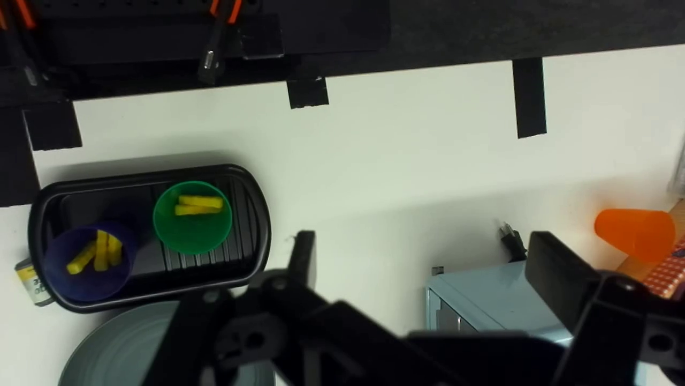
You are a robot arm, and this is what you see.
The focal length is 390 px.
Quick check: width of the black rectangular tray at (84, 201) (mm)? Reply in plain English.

To fit around the black rectangular tray at (84, 201), the fingers should spread 154 mm.

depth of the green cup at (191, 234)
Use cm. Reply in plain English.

The camera is separated from the green cup at (191, 234) by 44.4 cm.

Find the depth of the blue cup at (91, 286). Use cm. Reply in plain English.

The camera is separated from the blue cup at (91, 286) by 42.3 cm.

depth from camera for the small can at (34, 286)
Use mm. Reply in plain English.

The z-distance from the camera to the small can at (34, 286) is 434 mm.

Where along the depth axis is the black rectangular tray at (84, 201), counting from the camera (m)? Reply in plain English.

The black rectangular tray at (84, 201) sits 0.453 m from the camera.

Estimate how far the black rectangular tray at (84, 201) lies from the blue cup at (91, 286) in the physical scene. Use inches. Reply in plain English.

The distance of the blue cup at (91, 286) from the black rectangular tray at (84, 201) is about 3.9 in.

